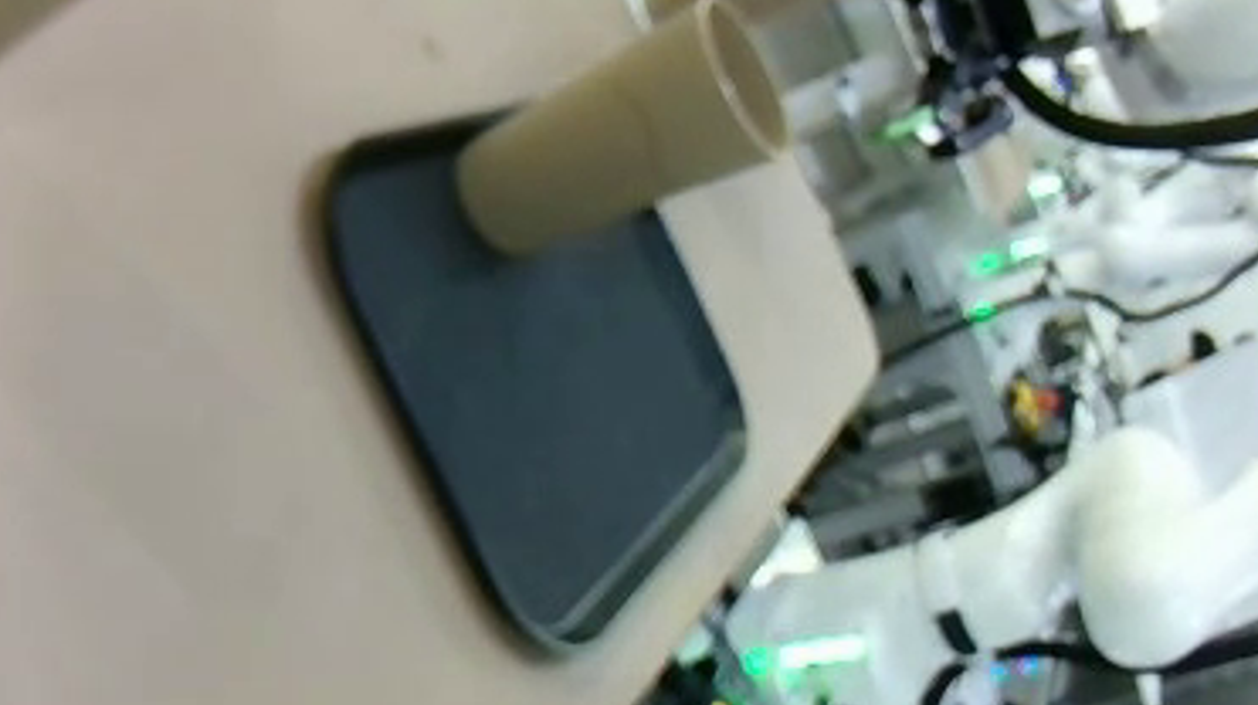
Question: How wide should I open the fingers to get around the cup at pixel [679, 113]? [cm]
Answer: The cup at pixel [679, 113]: about 6.9 centimetres.

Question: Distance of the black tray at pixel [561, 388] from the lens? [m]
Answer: The camera is 0.658 metres from the black tray at pixel [561, 388].

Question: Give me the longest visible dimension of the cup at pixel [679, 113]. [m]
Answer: It measures roughly 0.170 metres.

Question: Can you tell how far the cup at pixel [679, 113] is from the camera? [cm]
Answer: It's about 55.2 centimetres away.

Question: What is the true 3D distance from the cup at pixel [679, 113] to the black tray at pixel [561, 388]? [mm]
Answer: About 171 millimetres.

